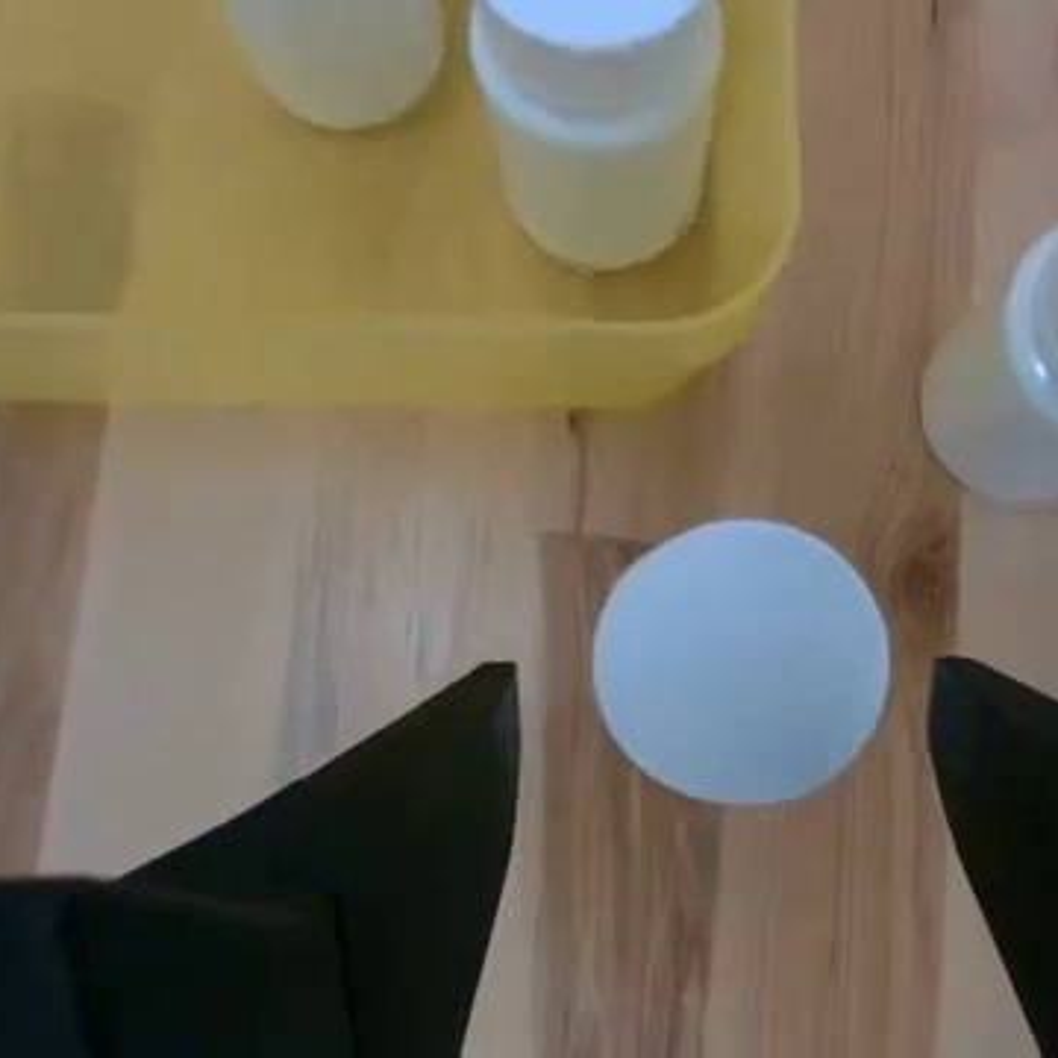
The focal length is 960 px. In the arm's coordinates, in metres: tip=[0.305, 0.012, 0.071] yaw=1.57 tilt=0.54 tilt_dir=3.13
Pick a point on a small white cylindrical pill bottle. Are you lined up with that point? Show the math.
Small white cylindrical pill bottle: at (745, 662)
Where the gripper would land: (731, 706)
Error right in the image ≈ 0.002 m
Error up in the image ≈ 0.005 m
Image right, in the arm's axes = (cos(yaw), sin(yaw)) = (cos(1.57), sin(1.57)) = (0.001, 1.000)
Image up, in the arm's axes = (-sin(yaw), cos(yaw)) = (-1.000, 0.001)
Move = error right * image right + error up * image up = 0.002 * (0.001, 1.000) + 0.005 * (-1.000, 0.001) = (-0.005, 0.002) m
New position = tip + move = (0.305, 0.012) + (-0.005, 0.002) = (0.300, 0.014) m
Length of the move = sqrt((-0.005)^2 + 0.002^2) = 0.005 m
Lined up (within 0.02 m)? 0.005 < 0.02, so yes
